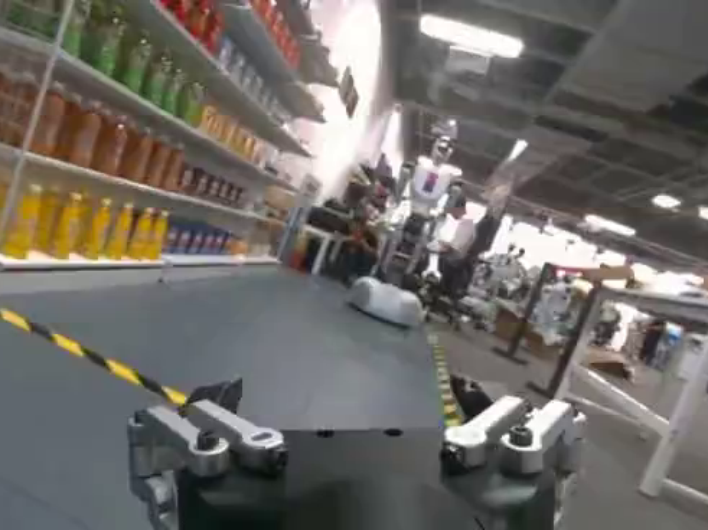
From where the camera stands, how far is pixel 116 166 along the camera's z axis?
1.764 meters

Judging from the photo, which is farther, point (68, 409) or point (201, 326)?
point (201, 326)

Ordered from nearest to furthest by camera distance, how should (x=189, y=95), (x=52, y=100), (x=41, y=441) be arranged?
1. (x=41, y=441)
2. (x=52, y=100)
3. (x=189, y=95)

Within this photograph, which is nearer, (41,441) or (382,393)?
(41,441)

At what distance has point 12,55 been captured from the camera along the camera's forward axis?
1.364m

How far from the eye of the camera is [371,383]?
2021 mm

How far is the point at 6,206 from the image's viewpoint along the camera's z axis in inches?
53.62

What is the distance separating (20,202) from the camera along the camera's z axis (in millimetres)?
1427

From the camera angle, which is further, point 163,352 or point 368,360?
point 368,360

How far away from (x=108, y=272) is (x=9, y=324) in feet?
2.520

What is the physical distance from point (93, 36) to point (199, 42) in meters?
0.584

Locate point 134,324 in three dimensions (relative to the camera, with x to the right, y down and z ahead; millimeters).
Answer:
(-769, 210, 1596)

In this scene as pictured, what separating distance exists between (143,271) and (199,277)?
2.307 feet

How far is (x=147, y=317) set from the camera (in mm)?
1729

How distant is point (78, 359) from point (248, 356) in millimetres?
677

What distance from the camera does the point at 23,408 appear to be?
84.8 centimetres

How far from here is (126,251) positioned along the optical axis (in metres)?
2.046

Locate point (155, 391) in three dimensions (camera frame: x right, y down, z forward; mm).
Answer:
(-502, 317, 1146)

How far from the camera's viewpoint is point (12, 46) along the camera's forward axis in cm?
134.3

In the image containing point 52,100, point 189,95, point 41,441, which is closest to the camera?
point 41,441

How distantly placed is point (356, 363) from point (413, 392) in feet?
1.023

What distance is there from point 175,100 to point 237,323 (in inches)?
40.56

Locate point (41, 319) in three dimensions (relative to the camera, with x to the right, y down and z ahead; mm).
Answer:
(-923, 159, 1319)
